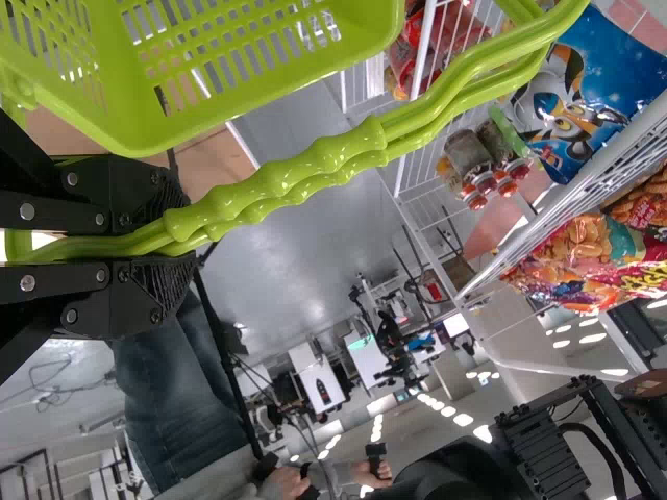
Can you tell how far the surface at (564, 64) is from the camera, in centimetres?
~43.0 cm
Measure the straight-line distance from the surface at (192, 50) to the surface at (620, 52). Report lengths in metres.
~0.401 m
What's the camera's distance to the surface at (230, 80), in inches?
~12.2 in
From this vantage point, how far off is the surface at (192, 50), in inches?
~12.4 in
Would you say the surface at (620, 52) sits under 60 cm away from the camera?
Yes
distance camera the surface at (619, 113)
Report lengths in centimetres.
~40.6 cm
